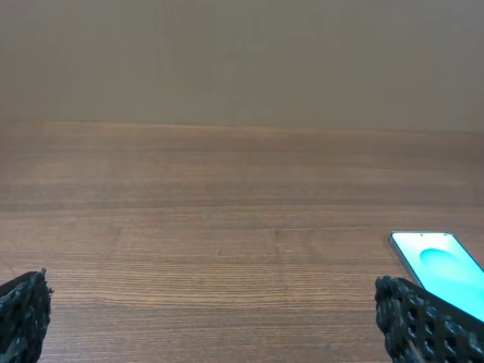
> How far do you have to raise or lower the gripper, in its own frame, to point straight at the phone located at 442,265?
Down 16.2 cm
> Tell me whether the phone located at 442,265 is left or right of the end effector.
Right
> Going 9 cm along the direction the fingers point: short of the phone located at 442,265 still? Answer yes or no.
Yes
